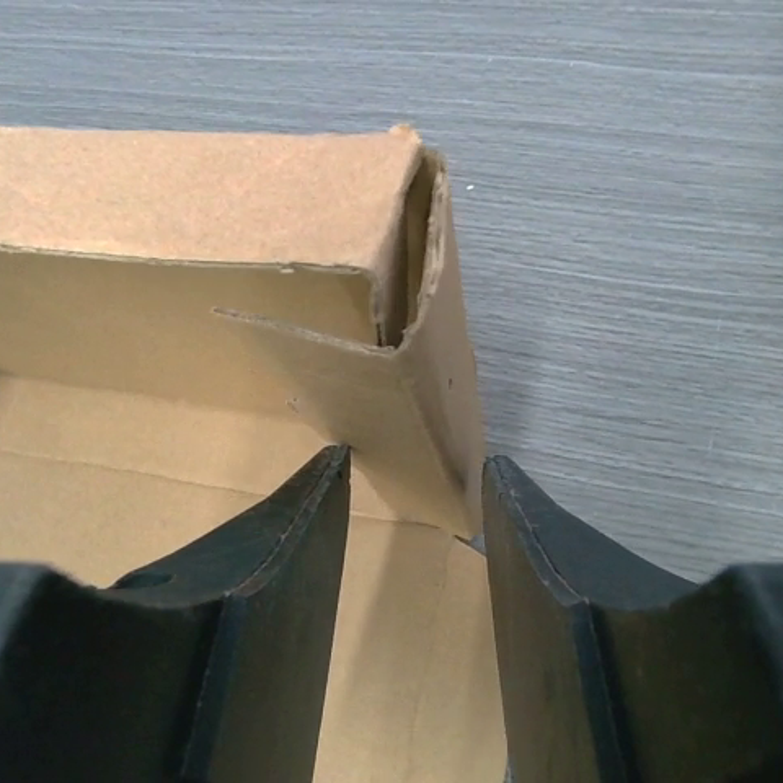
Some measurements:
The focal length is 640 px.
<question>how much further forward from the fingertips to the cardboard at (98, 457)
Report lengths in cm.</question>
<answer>The cardboard at (98, 457): 4.6 centimeters.</answer>
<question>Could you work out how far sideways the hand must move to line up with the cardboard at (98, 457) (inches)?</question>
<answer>Roughly 4.5 inches to the left.</answer>
